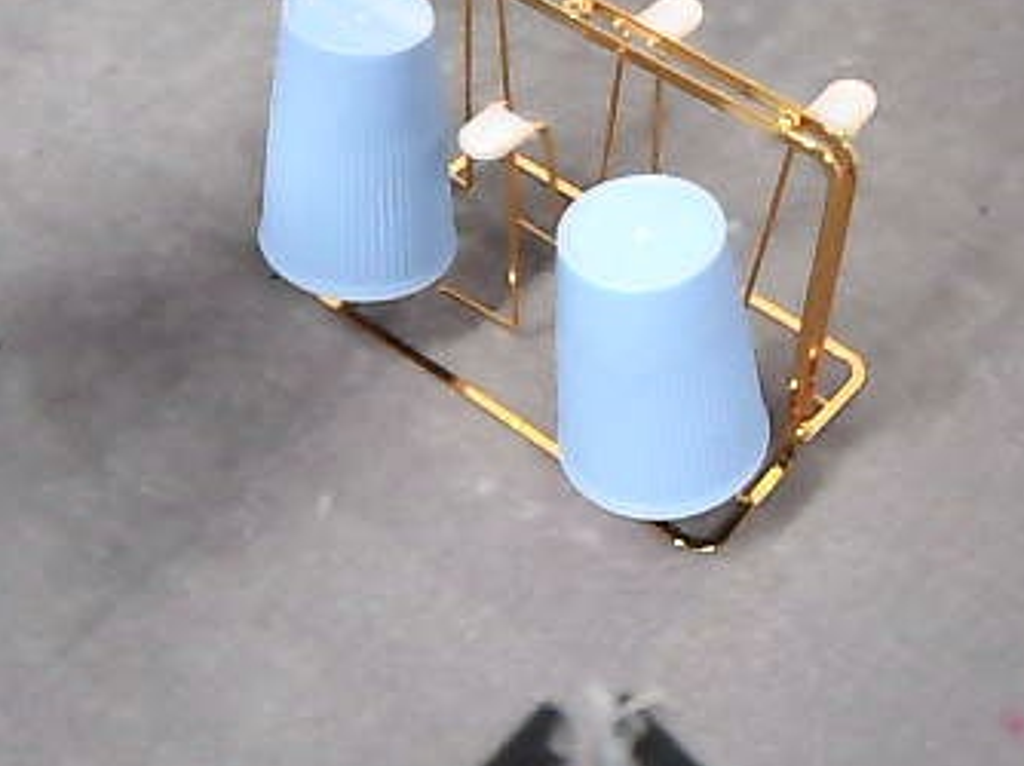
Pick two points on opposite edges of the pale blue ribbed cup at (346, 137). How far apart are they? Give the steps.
Physical size: about 6.5 cm
Edges: (268, 137), (446, 137)
Size in pixels = 446 - 268 = 178 px
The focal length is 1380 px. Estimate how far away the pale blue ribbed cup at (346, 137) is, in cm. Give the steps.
Distance = focal length * physical size / size in pixels = 1380 * 6.5 / 178 = 50.4 cm
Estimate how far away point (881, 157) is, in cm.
67.6
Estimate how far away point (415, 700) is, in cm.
50.7
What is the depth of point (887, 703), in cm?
51.2
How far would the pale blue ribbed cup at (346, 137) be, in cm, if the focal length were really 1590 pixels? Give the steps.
Distance = focal length * physical size / size in pixels = 1590 * 6.5 / 178 = 58.1 cm
